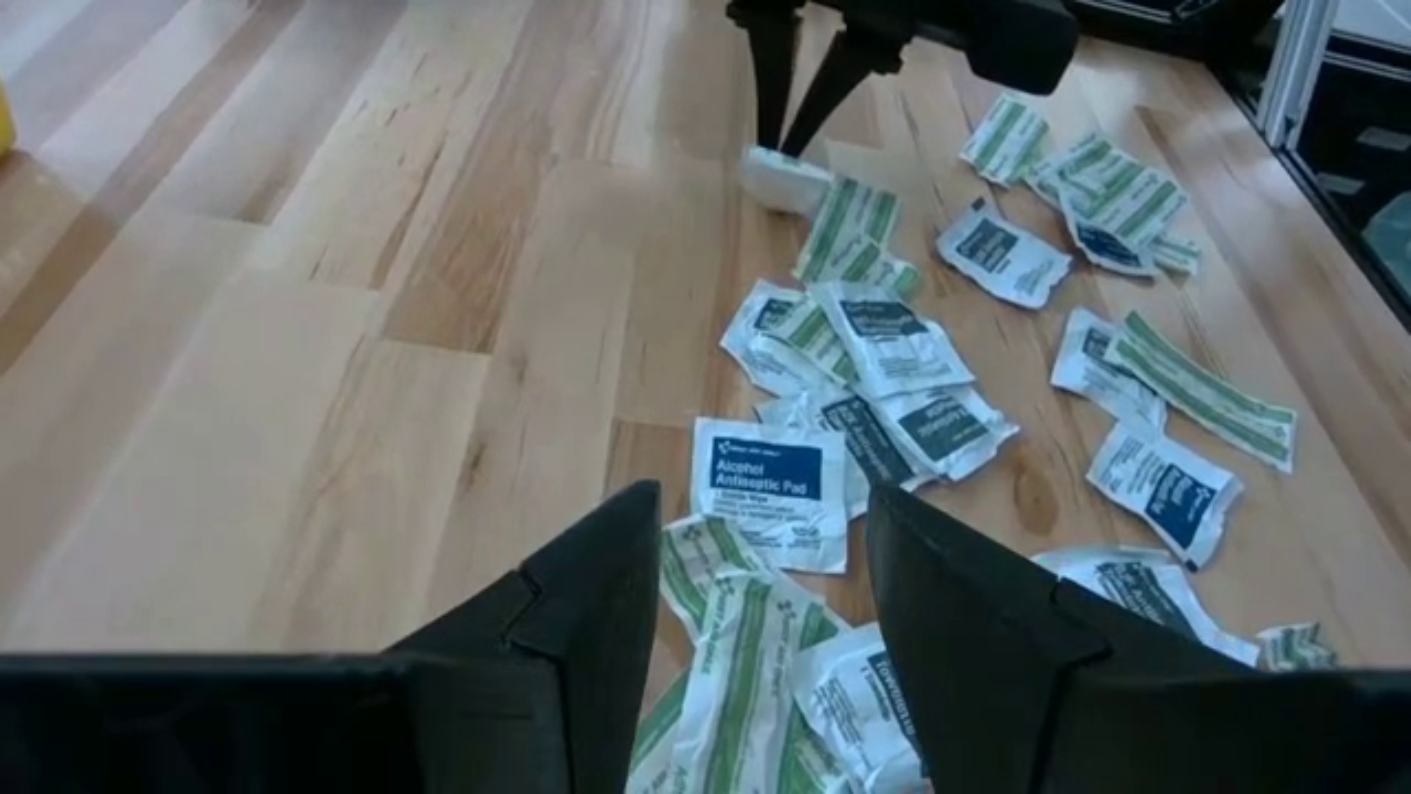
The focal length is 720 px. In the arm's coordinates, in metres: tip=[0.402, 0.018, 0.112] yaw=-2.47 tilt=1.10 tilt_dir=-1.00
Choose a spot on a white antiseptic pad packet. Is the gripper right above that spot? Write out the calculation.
White antiseptic pad packet: at (766, 470)
Spot straight below the gripper: (678, 733)
Offset right in the picture ≈ 0.027 m
Offset up in the picture ≈ 0.085 m
Picture right, in the arm's axes = (cos(yaw), sin(yaw)) = (cos(-2.47), sin(-2.47)) = (-0.783, -0.622)
Picture up, in the arm's axes = (-sin(yaw), cos(yaw)) = (0.622, -0.783)
Move = offset right × picture right + offset up × picture up = 0.027 × (-0.783, -0.622) + 0.085 × (0.622, -0.783) = (0.032, -0.083) m
Target = tip + move = (0.402, 0.018) + (0.032, -0.083) = (0.434, -0.065) m
Length of the move = √(0.032² + (-0.083)²) = 0.089 m
Lined up (within 0.02 m)? 0.089 ≥ 0.02, so no
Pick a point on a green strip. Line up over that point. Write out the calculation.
Green strip: at (733, 735)
Spot straight below the gripper: (678, 733)
Offset right in the picture ≈ 0.014 m
Offset up in the picture ≈ 0.002 m
Picture right, in the arm's axes = (cos(yaw), sin(yaw)) = (cos(-2.47), sin(-2.47)) = (-0.783, -0.622)
Picture up, in the arm's axes = (-sin(yaw), cos(yaw)) = (0.622, -0.783)
Move = offset right × picture right + offset up × picture up = 0.014 × (-0.783, -0.622) + 0.002 × (0.622, -0.783) = (-0.010, -0.010) m
Target = tip + move = (0.402, 0.018) + (-0.010, -0.010) = (0.392, 0.008) m
Length of the move = √((-0.010)² + (-0.010)²) = 0.014 m
Lined up before moving (within 0.02 m)? 0.014 < 0.02, so yes
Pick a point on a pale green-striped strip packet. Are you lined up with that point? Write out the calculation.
Pale green-striped strip packet: at (1246, 420)
Spot straight below the gripper: (678, 733)
Offset right in the picture ≈ 0.241 m
Offset up in the picture ≈ 0.139 m
Picture right, in the arm's axes = (cos(yaw), sin(yaw)) = (cos(-2.47), sin(-2.47)) = (-0.783, -0.622)
Picture up, in the arm's axes = (-sin(yaw), cos(yaw)) = (0.622, -0.783)
Move = offset right × picture right + offset up × picture up = 0.241 × (-0.783, -0.622) + 0.139 × (0.622, -0.783) = (-0.102, -0.259) m
Target = tip + move = (0.402, 0.018) + (-0.102, -0.259) = (0.300, -0.241) m
Length of the move = √((-0.102)² + (-0.259)²) = 0.278 m
Lined up (within 0.02 m)? 0.278 ≥ 0.02, so no
